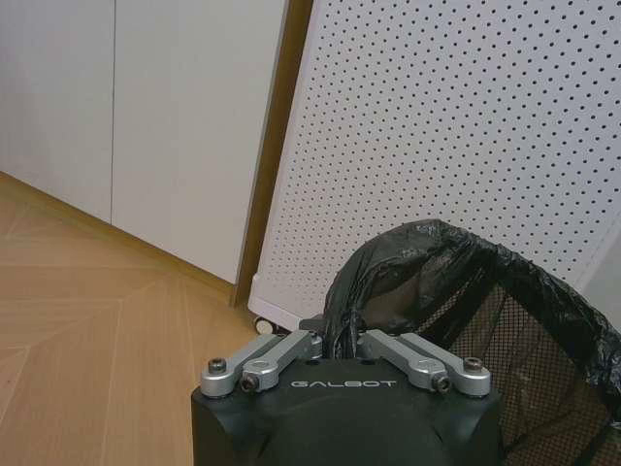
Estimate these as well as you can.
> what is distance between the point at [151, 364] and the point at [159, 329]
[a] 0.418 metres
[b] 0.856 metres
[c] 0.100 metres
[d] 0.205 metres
[c] 0.100 metres
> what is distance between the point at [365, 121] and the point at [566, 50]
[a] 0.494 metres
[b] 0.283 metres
[b] 0.283 metres
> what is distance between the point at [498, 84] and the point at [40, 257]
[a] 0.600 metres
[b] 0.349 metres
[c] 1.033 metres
[c] 1.033 metres
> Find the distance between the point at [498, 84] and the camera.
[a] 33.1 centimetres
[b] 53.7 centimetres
[b] 53.7 centimetres
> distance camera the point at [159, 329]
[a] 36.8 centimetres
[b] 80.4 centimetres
[b] 80.4 centimetres
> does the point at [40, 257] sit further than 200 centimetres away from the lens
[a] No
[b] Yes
[a] No
